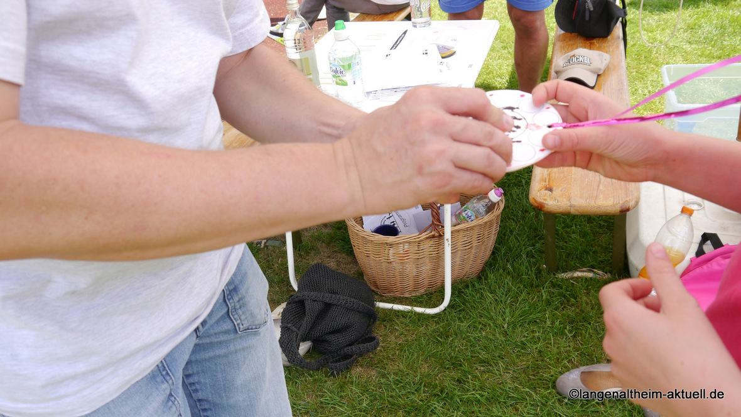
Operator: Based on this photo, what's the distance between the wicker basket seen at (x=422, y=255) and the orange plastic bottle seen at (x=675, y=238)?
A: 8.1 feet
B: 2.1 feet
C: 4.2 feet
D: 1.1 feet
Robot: B
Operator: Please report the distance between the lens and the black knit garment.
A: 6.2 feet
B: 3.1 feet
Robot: A
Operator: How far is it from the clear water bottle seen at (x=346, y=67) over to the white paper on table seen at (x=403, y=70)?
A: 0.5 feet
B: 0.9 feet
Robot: A
